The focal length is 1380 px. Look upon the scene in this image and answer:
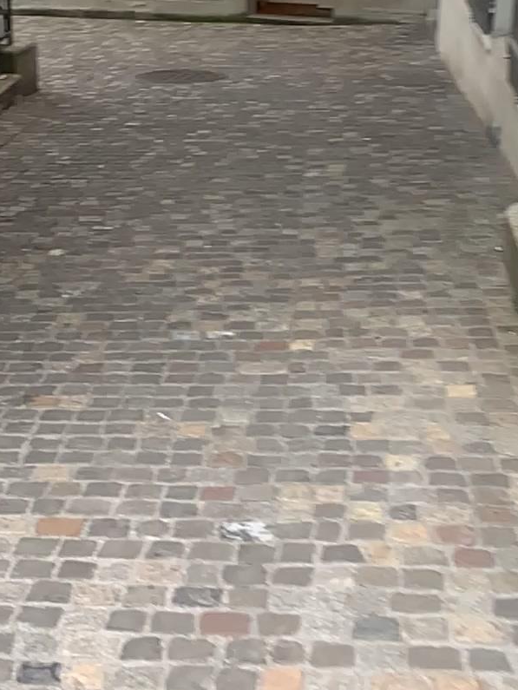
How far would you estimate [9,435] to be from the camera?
12.9 feet

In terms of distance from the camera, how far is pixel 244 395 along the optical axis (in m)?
4.18

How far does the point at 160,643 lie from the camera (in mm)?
2890

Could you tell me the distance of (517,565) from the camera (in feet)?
10.4

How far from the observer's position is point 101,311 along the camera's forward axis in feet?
16.3

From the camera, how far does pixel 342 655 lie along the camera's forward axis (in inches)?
112

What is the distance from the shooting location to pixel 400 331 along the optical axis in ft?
15.5

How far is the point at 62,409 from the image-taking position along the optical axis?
4112mm
